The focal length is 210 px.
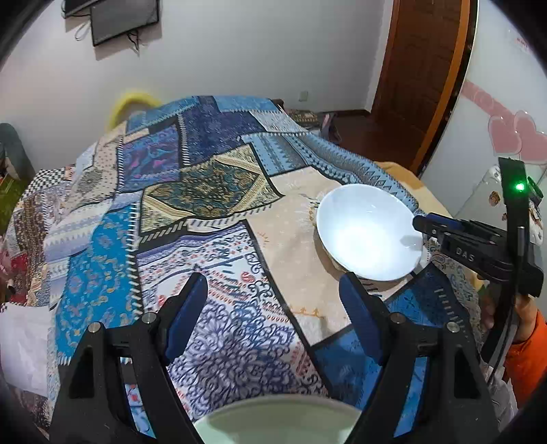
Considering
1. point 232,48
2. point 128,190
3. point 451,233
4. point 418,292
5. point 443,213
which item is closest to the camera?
point 451,233

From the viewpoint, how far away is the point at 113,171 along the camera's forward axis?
1.435ft

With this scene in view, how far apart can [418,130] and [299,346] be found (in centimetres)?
196.8

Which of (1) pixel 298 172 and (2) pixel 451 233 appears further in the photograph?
(1) pixel 298 172

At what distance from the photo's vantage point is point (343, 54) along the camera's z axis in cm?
129.3

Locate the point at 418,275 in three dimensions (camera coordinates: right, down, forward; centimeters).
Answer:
(19.4, 7.4, 22.7)

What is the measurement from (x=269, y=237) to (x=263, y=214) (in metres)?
0.045

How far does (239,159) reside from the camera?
412 millimetres

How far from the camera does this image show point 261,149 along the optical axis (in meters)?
0.428

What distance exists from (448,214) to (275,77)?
1.473m

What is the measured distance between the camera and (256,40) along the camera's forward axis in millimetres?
988

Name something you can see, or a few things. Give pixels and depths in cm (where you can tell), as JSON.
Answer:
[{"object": "patchwork cloth", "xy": [205, 205], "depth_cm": 32.2}, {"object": "pale green dish", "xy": [277, 420]}, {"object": "wooden door", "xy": [417, 75], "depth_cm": 113.5}]

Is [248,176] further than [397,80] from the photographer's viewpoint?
No

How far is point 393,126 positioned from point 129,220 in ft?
7.059

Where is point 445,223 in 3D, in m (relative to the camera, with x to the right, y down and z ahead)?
(0.182, 0.004, 0.168)

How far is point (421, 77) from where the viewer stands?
3.660 ft

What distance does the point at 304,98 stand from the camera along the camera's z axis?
1.531 meters

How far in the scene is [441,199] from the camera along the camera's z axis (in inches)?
37.61
